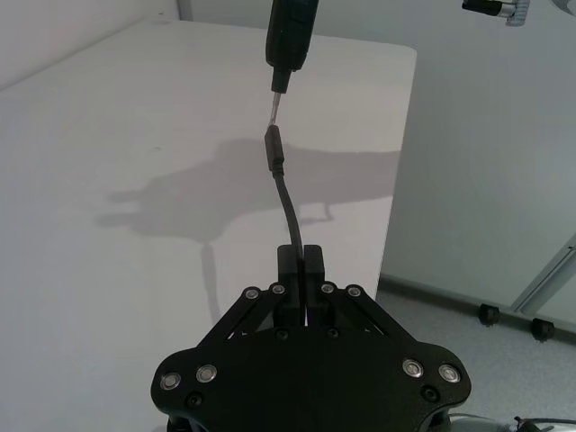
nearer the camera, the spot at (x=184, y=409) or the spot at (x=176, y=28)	The spot at (x=184, y=409)
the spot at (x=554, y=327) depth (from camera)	1.155 m
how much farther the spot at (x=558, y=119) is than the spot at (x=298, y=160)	0.345 m
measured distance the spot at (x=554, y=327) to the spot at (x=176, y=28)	1.394 m
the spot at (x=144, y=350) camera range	0.210 m
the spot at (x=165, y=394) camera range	0.095 m
